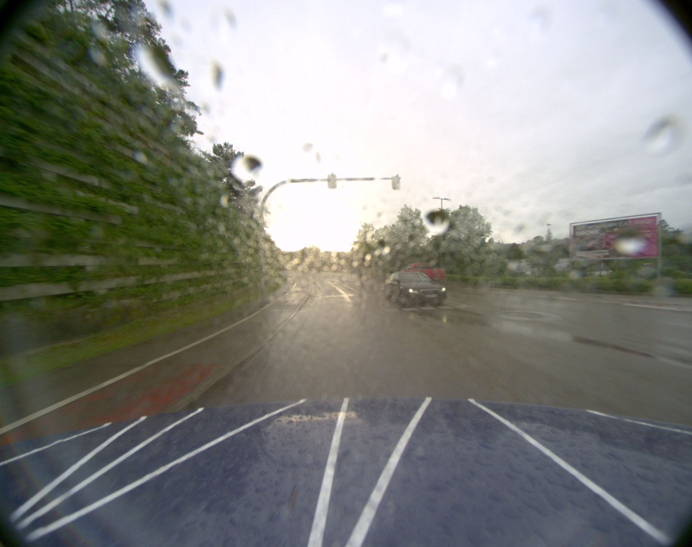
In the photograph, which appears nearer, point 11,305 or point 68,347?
point 11,305

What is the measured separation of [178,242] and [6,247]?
4719 millimetres

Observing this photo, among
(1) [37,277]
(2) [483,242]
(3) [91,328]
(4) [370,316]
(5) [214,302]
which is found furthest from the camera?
(2) [483,242]

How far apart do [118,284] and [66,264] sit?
117 centimetres

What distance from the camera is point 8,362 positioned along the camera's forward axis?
13.4 ft

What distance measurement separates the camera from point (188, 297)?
931 centimetres

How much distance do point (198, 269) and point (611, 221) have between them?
2088cm

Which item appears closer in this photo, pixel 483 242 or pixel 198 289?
pixel 198 289

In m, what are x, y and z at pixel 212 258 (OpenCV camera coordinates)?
(-6.52, -0.86, 11.75)

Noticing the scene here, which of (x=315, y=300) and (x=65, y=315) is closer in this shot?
(x=65, y=315)

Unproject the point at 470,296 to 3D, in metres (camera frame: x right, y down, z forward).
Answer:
(6.58, 1.08, 13.00)

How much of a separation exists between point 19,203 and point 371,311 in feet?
30.4

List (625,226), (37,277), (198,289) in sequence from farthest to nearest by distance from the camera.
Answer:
(625,226) → (198,289) → (37,277)

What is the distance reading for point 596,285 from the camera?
1279 centimetres

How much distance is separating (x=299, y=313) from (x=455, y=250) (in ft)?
65.0

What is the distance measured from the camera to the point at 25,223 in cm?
485

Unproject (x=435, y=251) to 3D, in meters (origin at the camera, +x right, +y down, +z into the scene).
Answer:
(8.79, -2.45, 24.30)

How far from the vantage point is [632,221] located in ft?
41.0

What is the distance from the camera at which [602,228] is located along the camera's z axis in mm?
13305

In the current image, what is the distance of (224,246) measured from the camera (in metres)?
13.6

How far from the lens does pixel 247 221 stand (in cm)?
2619

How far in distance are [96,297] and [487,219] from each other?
27245 mm

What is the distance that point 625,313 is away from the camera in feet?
25.3
